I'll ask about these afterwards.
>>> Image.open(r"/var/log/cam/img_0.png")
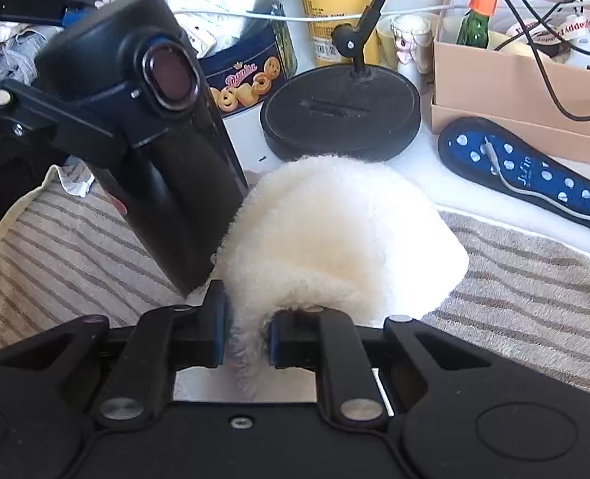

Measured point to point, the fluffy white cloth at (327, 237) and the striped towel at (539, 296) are 19.8 centimeters apart.
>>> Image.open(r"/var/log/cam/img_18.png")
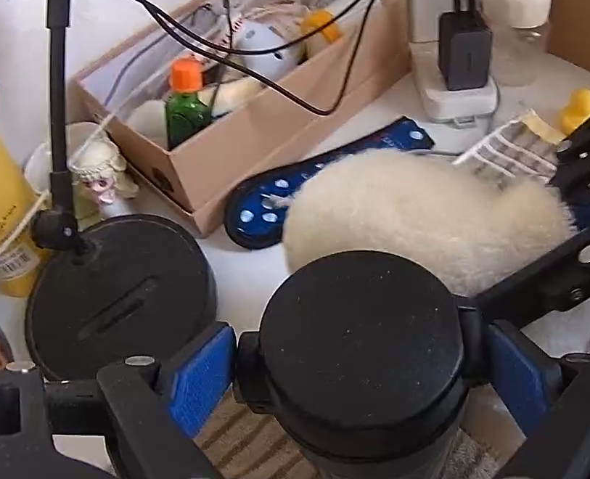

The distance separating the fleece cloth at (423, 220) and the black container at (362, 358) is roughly 6.6 centimeters.
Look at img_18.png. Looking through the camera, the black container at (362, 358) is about 12.3 centimeters away.
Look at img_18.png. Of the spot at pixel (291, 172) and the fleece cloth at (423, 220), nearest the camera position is the fleece cloth at (423, 220).
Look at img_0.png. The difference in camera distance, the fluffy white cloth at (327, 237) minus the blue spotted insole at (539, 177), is -16.5 centimeters.
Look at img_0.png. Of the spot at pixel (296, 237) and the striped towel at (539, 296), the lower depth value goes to the spot at pixel (296, 237).
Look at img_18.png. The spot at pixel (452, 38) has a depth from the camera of 42.3 centimeters.
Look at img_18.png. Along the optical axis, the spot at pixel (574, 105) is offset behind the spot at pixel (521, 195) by 26.8 centimeters.
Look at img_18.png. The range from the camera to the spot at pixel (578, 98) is 42.9 centimeters.
